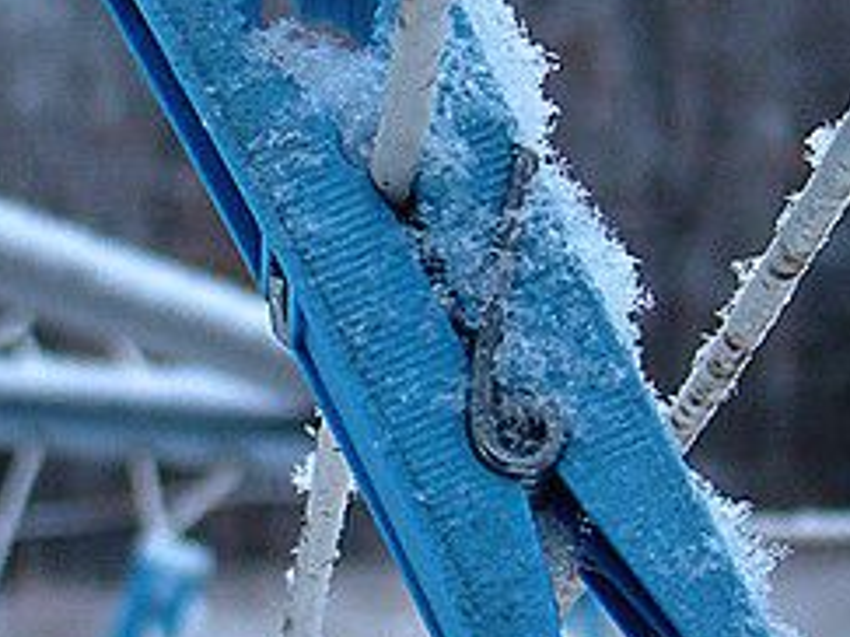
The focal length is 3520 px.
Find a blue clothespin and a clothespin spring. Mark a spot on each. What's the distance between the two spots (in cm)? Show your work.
Blue clothespin: pixel (480, 390), depth ≈ 22.6 cm
Clothespin spring: pixel (491, 393), depth ≈ 22.6 cm
Gap in the image plane ≈ 0.1 cm
Depth gap = 22.6 - 22.6 = 0.0 cm
Straight-line distance = √(gap in the image plane² + depth gap²) = √(0.1² + 0.0²) = 0.1 cm
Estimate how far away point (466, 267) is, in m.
0.228
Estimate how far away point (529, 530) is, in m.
0.224
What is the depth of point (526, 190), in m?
0.230
